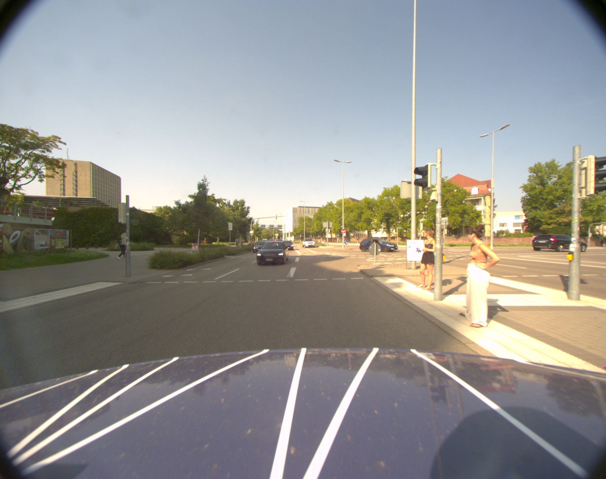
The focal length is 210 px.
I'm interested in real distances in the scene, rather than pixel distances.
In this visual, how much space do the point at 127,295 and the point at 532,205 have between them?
3471 inches

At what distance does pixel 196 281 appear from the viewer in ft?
28.8

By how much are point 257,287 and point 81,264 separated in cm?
1270

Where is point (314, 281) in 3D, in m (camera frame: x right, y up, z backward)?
(0.41, -1.54, -8.37)

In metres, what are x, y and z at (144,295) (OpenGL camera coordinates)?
(-5.13, -1.71, -6.82)

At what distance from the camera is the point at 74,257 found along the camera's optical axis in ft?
44.8

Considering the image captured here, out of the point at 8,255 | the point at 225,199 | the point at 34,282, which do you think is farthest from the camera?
the point at 225,199

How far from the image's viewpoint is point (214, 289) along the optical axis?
7461 mm

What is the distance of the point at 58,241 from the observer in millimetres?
14642

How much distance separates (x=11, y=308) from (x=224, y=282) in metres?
5.28

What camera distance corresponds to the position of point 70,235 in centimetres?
1594

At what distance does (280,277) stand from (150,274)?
6702mm

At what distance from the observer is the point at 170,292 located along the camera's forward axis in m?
7.04

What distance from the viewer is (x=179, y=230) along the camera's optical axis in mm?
32687

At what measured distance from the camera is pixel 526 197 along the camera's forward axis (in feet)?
205

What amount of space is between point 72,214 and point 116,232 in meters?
5.48

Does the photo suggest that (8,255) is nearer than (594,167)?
No

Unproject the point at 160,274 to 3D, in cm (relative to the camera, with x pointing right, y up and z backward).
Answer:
(-723, -162, -1069)

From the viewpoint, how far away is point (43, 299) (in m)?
6.26

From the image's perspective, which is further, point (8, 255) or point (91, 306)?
point (8, 255)

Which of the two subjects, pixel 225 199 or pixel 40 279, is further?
pixel 225 199

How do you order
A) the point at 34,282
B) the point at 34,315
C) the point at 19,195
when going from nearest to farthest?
1. the point at 34,315
2. the point at 34,282
3. the point at 19,195

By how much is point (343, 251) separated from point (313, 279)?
1711cm
